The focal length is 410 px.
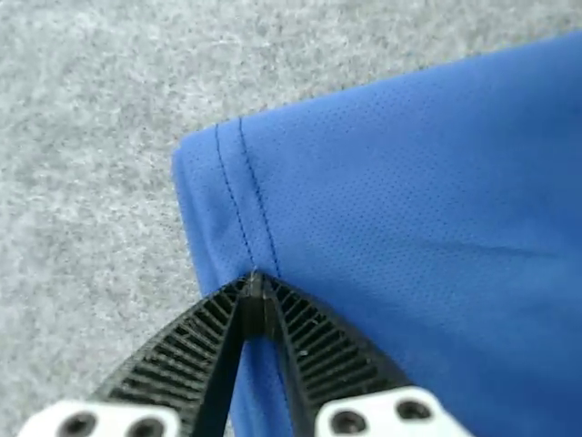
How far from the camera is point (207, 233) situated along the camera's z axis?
0.394 ft

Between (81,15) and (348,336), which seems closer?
(348,336)

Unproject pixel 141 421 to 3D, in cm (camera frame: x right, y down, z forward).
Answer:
(-2.4, 3.5, 7.1)

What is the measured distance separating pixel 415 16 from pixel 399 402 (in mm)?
98

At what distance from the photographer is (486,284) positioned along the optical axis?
10.7cm

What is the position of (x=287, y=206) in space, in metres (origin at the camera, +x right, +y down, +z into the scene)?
(0.002, -0.002, 0.115)

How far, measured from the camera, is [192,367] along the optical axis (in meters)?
0.088

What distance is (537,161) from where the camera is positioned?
10.4 cm

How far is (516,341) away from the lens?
0.348ft

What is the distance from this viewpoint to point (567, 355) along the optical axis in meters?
0.104

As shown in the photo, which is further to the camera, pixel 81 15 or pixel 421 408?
pixel 81 15

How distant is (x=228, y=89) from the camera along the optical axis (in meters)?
0.125

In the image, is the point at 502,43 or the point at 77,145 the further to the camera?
the point at 77,145

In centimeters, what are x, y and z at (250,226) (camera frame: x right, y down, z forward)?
(-0.8, 0.3, 11.7)

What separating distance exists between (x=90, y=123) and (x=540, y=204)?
13.3cm

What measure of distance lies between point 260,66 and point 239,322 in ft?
0.242

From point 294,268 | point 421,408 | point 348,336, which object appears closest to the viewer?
point 421,408

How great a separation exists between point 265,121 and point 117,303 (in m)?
0.075

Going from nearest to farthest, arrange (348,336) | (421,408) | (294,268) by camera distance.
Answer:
(421,408), (348,336), (294,268)

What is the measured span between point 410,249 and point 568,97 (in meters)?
0.053

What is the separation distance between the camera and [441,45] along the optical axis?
0.113m

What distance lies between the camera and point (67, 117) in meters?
0.136

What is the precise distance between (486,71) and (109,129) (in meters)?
0.111
